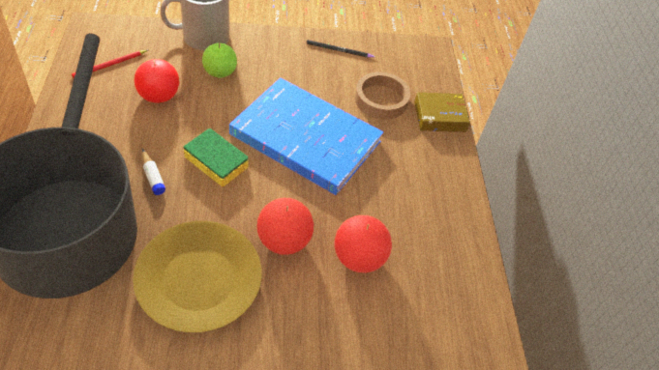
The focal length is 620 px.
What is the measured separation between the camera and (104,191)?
2.957ft

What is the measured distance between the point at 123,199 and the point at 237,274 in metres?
0.184

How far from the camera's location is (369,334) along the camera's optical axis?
2.677 ft

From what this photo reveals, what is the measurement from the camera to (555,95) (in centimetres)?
109.8

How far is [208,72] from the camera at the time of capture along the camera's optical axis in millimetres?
1061

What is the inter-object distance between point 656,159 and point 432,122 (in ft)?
1.133

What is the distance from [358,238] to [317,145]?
21.2cm

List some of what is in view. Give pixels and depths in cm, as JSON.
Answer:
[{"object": "pen", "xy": [115, 61], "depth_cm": 106.8}, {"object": "box", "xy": [441, 112], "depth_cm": 105.3}, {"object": "pot", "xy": [53, 203], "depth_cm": 87.9}]

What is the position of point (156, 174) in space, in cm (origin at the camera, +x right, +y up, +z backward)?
(-25.8, 1.6, -91.4)

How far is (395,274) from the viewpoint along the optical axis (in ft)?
2.874

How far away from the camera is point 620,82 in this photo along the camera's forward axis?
2.951 ft

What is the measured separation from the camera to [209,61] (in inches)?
41.04

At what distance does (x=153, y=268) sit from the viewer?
0.826 metres

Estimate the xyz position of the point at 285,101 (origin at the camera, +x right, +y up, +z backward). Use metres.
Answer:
(-0.073, 0.139, -1.030)
